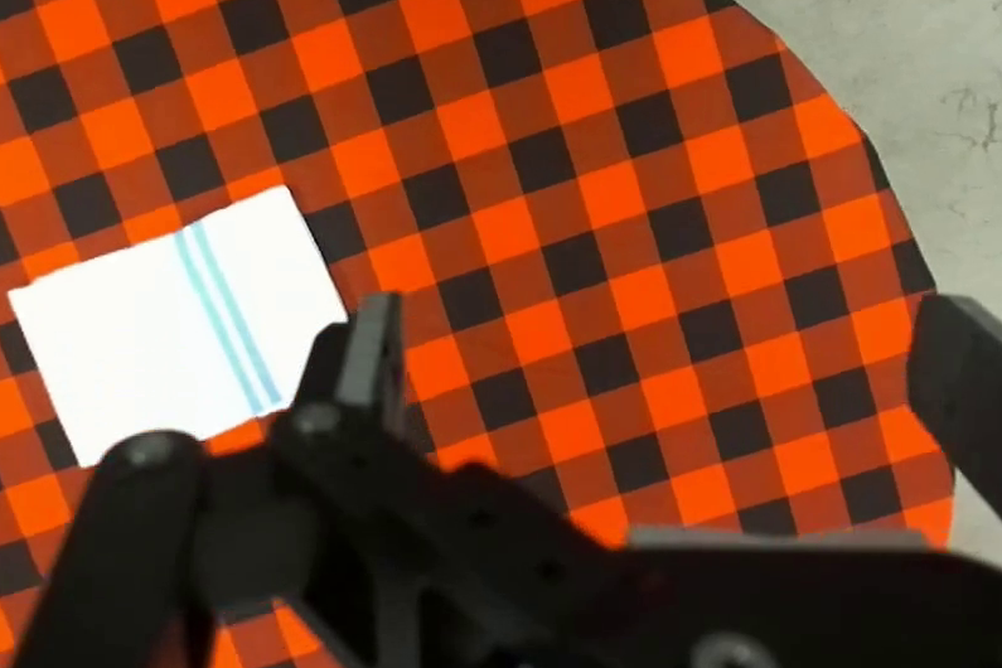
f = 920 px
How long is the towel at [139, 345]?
23.0 centimeters
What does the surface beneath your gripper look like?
It is covered with an orange-red and black checkered cloth that has a curved edge.
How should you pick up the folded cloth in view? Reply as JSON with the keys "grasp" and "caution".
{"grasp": "Pinch the folded cloth at an edge, taking all its layers together", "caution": "Lift slowly so it stays folded, and avoid catching the checkered fabric underneath"}
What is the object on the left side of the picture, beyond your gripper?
It looks like a folded white cloth with two light blue stripes.
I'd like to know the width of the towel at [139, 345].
15.2 centimeters
